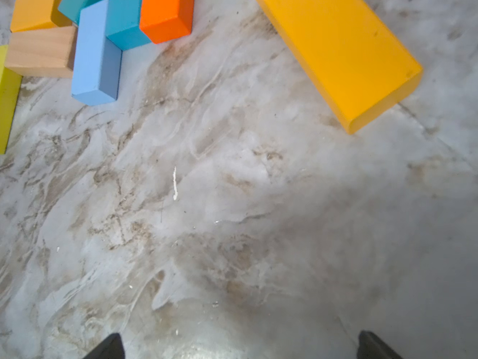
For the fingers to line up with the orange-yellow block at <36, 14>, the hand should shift 7 in to the left.
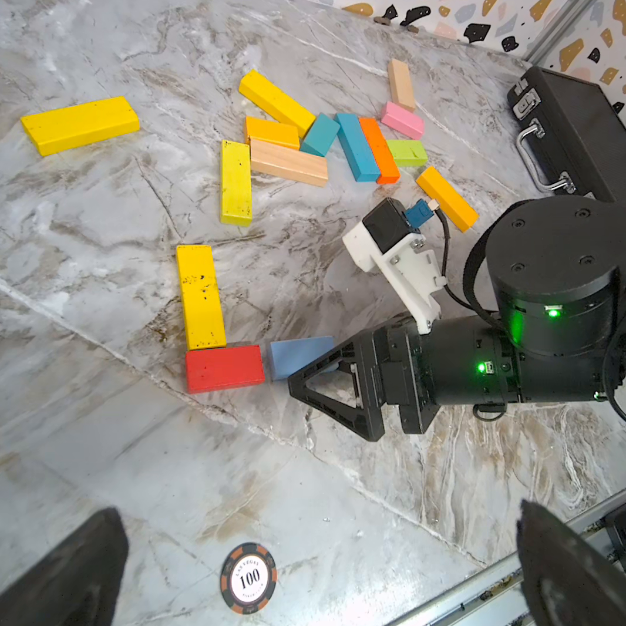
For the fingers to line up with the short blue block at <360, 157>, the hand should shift 2 in to the right.
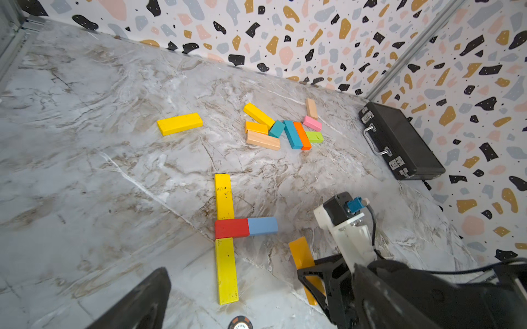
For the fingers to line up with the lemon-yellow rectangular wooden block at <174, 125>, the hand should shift 7 in to the left.
